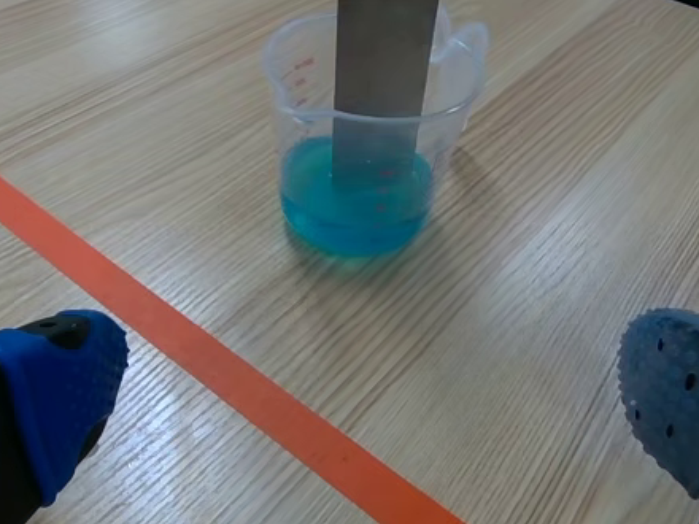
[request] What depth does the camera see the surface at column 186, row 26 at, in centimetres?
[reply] The surface at column 186, row 26 sits about 46.8 cm away.
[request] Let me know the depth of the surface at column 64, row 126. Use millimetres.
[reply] 367 mm, roughly.
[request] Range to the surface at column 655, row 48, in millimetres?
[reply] Depth: 504 mm.
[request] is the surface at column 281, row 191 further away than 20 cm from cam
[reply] Yes
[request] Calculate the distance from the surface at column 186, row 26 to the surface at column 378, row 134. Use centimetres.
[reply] ~28.5 cm
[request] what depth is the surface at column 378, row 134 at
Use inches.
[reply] Its depth is about 9.8 in.
